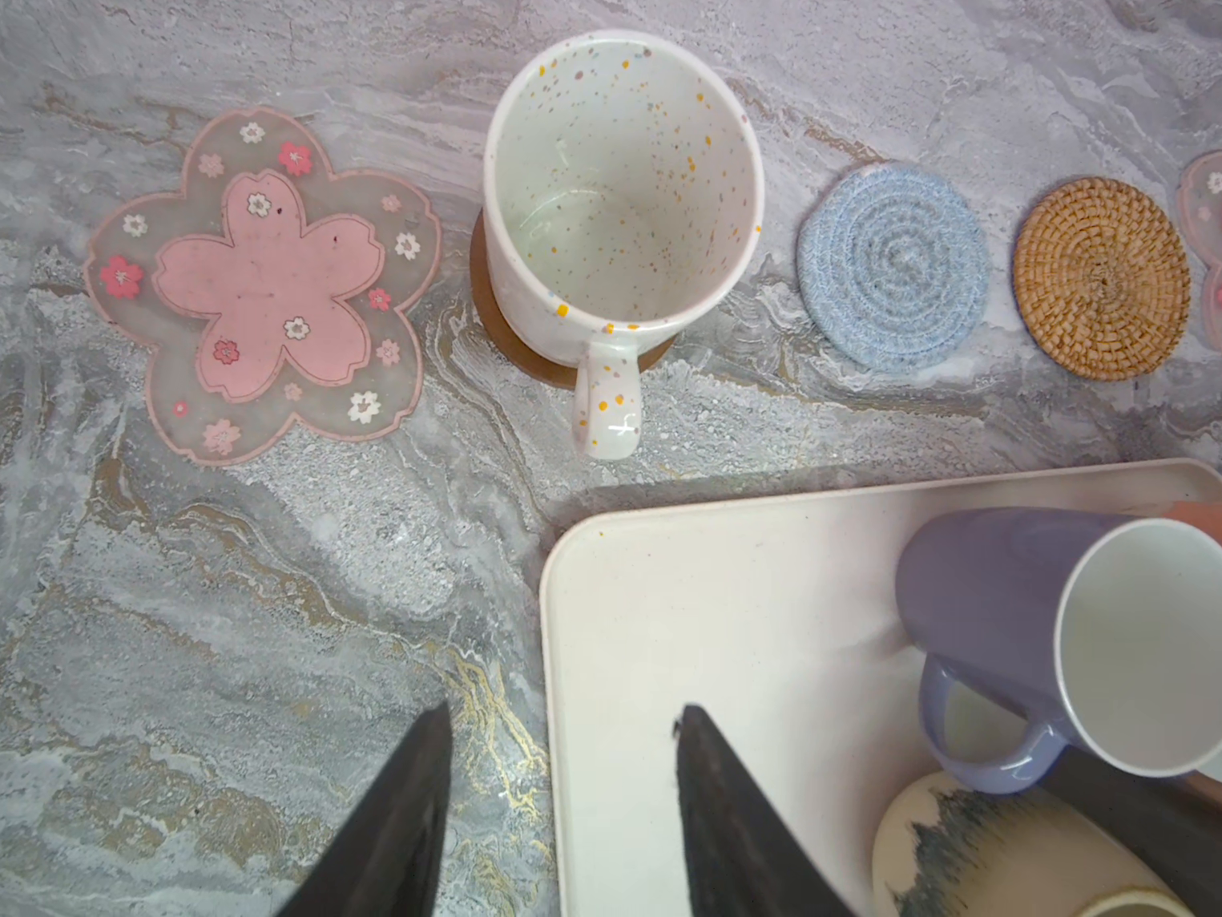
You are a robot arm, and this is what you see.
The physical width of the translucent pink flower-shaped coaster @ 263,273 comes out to 0.139 meters.
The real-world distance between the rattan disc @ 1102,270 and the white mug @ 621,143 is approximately 0.290 meters.
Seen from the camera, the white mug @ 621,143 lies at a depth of 0.218 meters.
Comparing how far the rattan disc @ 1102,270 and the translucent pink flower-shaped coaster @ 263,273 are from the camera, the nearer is the translucent pink flower-shaped coaster.
